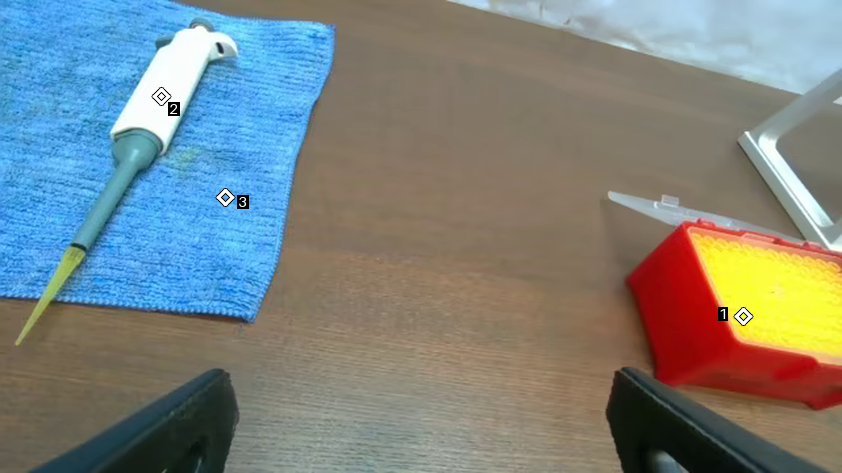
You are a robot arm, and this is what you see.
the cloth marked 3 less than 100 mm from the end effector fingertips No.
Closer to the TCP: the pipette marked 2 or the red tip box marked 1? The red tip box.
